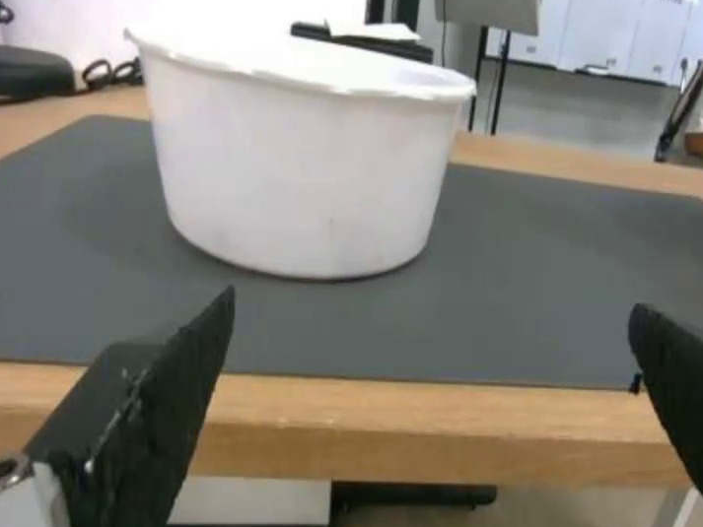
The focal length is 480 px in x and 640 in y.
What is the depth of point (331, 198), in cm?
27.8
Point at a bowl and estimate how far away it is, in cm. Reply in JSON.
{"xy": [300, 164], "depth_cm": 26.2}
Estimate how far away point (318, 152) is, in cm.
26.0
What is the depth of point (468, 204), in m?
0.487
